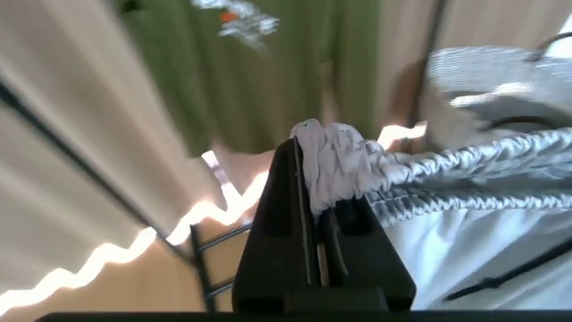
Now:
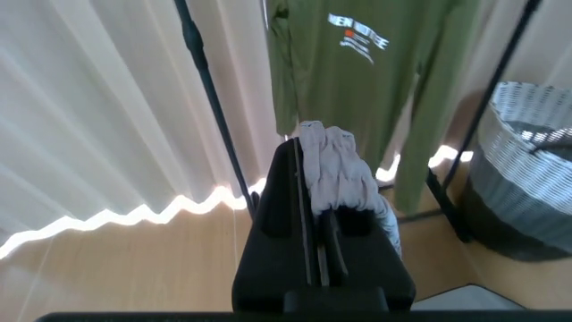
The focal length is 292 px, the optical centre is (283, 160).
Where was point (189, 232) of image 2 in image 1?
[114, 290]
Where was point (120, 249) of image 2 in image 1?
out of view
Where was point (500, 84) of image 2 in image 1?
[436, 53]
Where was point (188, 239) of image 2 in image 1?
[113, 300]
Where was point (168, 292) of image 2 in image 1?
out of view
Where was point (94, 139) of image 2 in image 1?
out of view
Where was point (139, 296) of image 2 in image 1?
out of view
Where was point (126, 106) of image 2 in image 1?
out of view
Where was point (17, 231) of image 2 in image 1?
out of view
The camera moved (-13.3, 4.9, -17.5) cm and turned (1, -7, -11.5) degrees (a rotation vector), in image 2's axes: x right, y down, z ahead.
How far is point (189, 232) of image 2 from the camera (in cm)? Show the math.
Match in image 1: (114, 290)
Lens distortion: small
With the camera's turn undone = (114, 290) rotated by (-1, 7, 11.5) degrees = (136, 257)
Disparity in x = 136 - 189 = -53 px
Pixels from centre = 136 - 283 = -147 px
Depth = (focal length * move right - pixels from centre * move ahead) / disparity = (292 * (-13.3) - (-147) * (-17.5)) / (-53) = (-3883.6 - 2572.5) / (-53) = -6456.1 / (-53) = 121.8 cm
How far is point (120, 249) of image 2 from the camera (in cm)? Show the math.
Match in image 1: out of view, so can't triangulate
Estimated depth: about 119.0 cm
